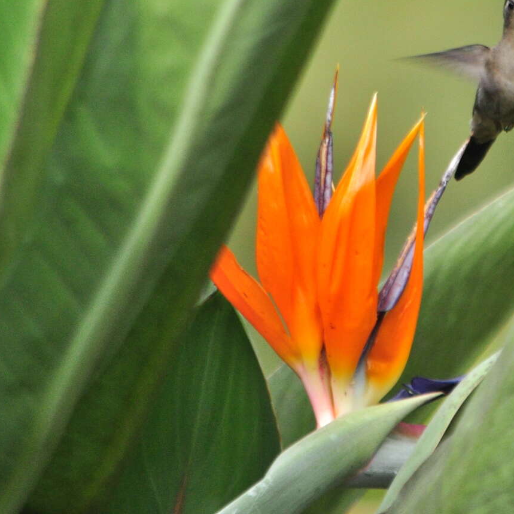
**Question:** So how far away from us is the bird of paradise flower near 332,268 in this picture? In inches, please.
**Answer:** 26.0

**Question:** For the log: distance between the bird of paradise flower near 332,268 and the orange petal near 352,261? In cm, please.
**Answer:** 0.9

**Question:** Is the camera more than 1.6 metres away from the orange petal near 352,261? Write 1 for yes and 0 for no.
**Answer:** 0

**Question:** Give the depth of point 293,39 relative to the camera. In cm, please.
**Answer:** 58.2

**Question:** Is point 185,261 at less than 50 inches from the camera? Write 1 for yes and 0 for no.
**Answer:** 1

